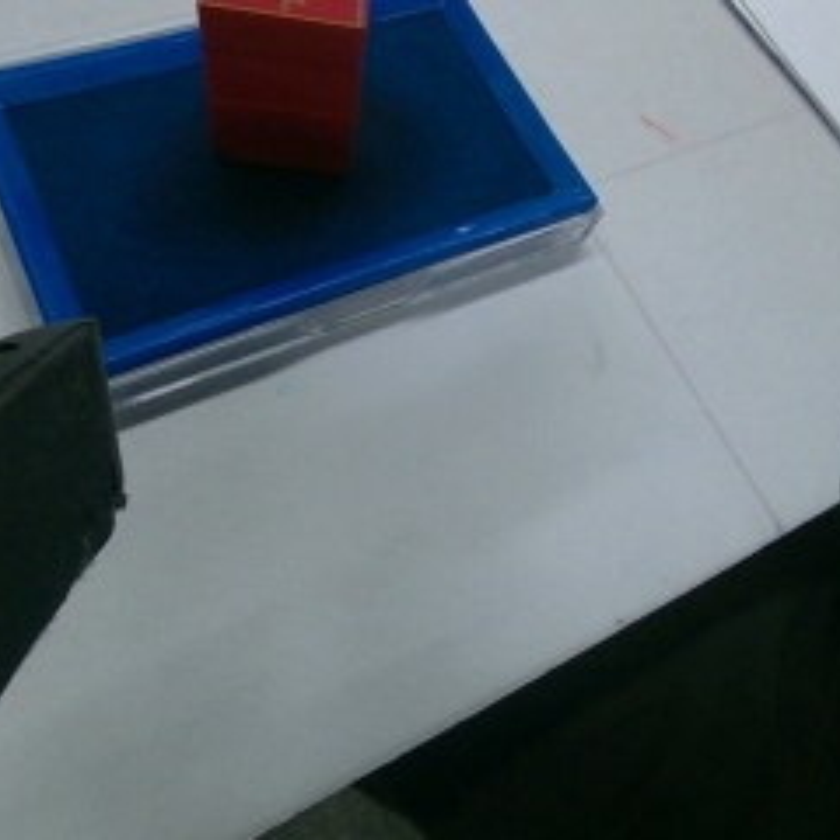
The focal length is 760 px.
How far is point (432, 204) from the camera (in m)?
0.19
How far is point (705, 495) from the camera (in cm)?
18.6
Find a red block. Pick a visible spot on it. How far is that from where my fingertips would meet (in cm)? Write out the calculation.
Where the fingertips would meet: pixel (464, 387), depth ≈ 10.8 cm
Red block: pixel (285, 43), depth ≈ 15.5 cm
Forward = object depth - fingertip depth = 15.5 - 10.8 = 4.7 cm
Right of the fingertips ≈ -3.4 cm
Down from the fingertips ≈ -7.2 cm
Total distance = √(forward² + right² + down²) = √(4.7² + (-3.4)² + (-7.2)²) = 9.2 cm
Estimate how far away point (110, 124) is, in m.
0.18
